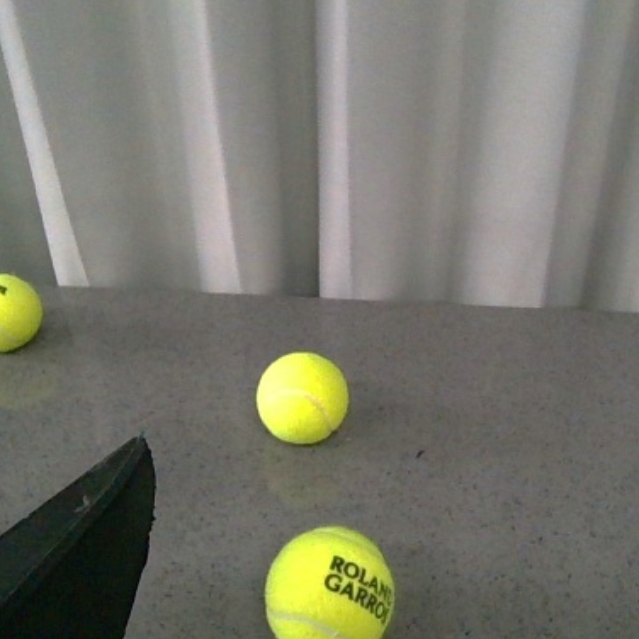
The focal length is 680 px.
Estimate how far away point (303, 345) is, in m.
0.623
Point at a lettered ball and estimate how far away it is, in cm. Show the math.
Position in the image: (328, 593)
Endpoints: (268, 623), (388, 569)
Apparent size = sqrt((388 - 268)**2 + (623 - 569)**2) = 132 px
Real size ~ 6.3 cm
Depth = focal length * real size / apparent size = 680 * 6.3 / 132 = 32.5 cm
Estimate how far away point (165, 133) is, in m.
0.648
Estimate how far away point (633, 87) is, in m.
0.614
